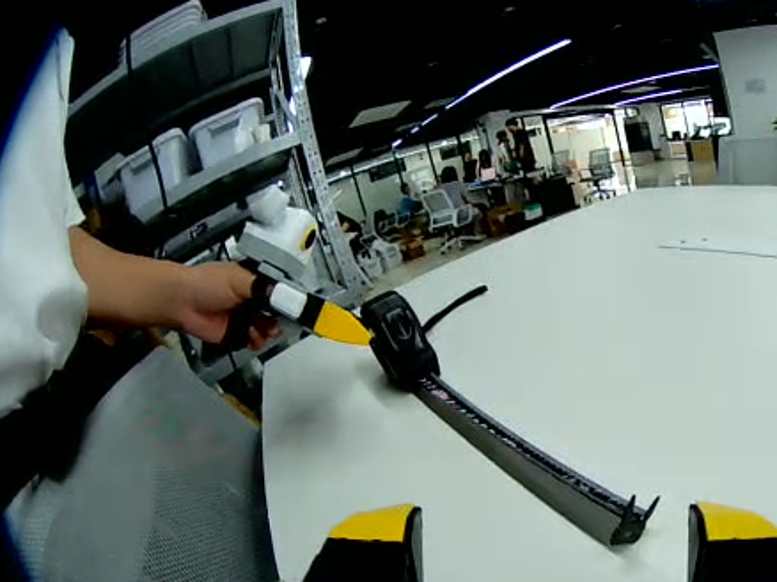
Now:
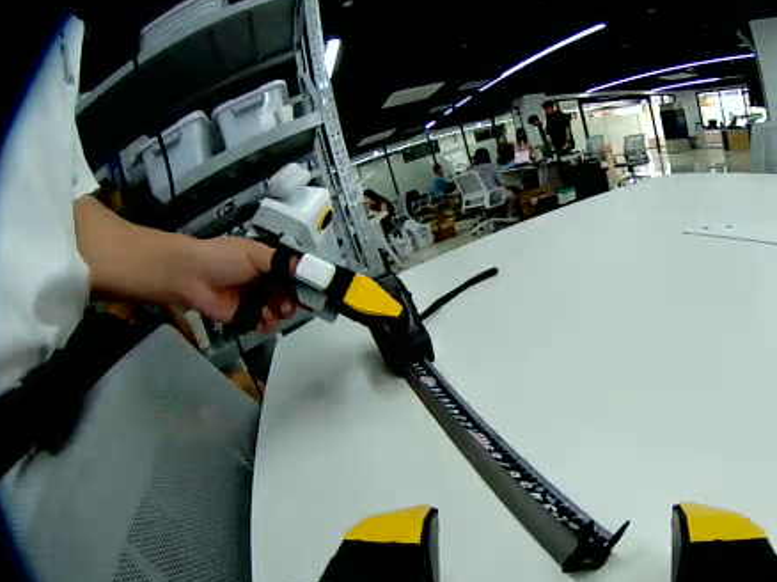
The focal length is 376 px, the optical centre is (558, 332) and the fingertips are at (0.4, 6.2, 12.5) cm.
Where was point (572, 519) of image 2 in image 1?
[611, 502]
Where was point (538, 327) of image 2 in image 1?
[538, 340]
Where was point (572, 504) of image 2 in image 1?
[607, 493]
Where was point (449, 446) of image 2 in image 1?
[477, 455]
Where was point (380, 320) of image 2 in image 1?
[379, 339]
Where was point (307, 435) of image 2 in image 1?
[317, 452]
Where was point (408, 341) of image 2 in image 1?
[415, 357]
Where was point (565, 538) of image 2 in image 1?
[605, 519]
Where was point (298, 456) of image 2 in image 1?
[312, 473]
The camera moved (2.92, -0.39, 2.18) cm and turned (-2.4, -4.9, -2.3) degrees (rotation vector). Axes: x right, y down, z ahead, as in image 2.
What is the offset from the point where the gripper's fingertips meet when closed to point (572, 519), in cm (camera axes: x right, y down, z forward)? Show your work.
Same point in image 1: (611, 502)
Lens distortion: noticeable, but triangulation still works here
Corrected for the turn = (611, 502) rotated by (2.4, 4.9, 2.3) degrees = (636, 488)
Parallax in x = 636 - 572 = 64 px
Pixels from centre = 636 - 558 = 78 px
Depth = (focal length × move right - pixels from centre × move ahead) / parallax = (376 × 2.92 - 78 × 2.18) / 64 = (1097.92 - 170.04) / 64 = 927.88 / 64 = 14.5 cm
Right of the camera ≈ 0.6 cm
Down from the camera ≈ 7.9 cm
Offset = (right, down, depth) - fingertips = (0.6, 7.9, 14.5) - (0.4, 6.2, 12.5) = (0.2, 1.7, 2.0) cm
Between the fingers? no
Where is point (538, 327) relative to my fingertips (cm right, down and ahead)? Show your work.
Same point in image 1: (538, 340)
Lens distortion: small
Corrected for the turn = (538, 340) rotated by (2.4, 4.9, 2.3) degrees = (570, 324)
Parallax in x = 570 - 538 = 32 px
Pixels from centre = 570 - 558 = 12 px
Depth = (focal length × move right - pixels from centre × move ahead) / parallax = (376 × 2.92 - 12 × 2.18) / 32 = (1097.92 - 26.16) / 32 = 1071.76 / 32 = 33.5 cm
Right of the camera = (x - centre x) × depth / focal length = (538 - 558) × 33.5 / 376 = -1.8 cm
Down from the camera = (y - centre y) × depth / focal length = (327 - 332) × 33.5 / 376 = -0.4 cm
Offset = (right, down, depth) - fingertips = (-1.8, -0.4, 33.5) - (0.4, 6.2, 12.5) = (-2.2, -6.6, 21.0) cm
Between the fingers? no
